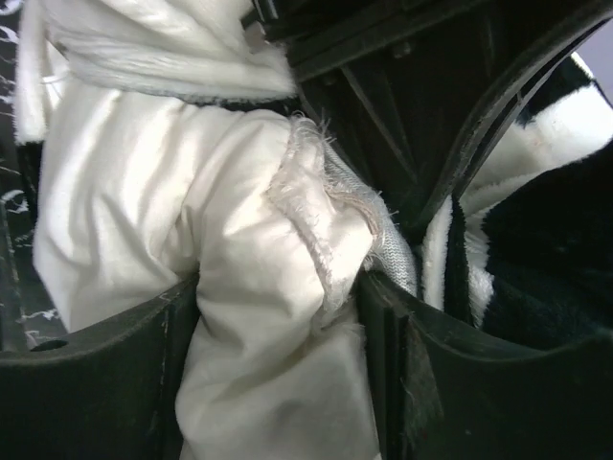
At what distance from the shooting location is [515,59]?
81 mm

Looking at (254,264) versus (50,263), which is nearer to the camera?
(254,264)

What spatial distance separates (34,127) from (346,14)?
0.464 feet

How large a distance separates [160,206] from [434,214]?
9.4cm

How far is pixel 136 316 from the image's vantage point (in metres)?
0.10

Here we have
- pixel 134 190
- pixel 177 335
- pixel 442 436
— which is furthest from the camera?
pixel 134 190

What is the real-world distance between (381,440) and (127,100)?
0.14m

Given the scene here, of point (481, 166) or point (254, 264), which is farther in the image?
point (481, 166)

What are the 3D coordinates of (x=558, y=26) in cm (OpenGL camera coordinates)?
(4.8, 4.0, -7.3)

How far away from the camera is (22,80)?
0.522 ft

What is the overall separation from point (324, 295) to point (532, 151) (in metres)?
0.09

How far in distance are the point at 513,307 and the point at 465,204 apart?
41mm

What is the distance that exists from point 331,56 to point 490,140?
0.183ft

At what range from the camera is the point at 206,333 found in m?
0.12

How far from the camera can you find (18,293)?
40.7 cm

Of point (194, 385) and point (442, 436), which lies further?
point (194, 385)

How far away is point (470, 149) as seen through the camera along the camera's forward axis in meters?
0.11

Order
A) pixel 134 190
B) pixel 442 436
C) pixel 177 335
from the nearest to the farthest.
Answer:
pixel 442 436, pixel 177 335, pixel 134 190

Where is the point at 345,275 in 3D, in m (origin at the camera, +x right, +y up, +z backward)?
(0.012, -0.014, -0.121)

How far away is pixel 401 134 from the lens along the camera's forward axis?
0.380ft

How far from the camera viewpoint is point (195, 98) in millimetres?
140

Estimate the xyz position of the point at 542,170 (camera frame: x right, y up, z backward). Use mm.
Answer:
(81, 21, -130)

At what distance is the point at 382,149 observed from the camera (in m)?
0.13
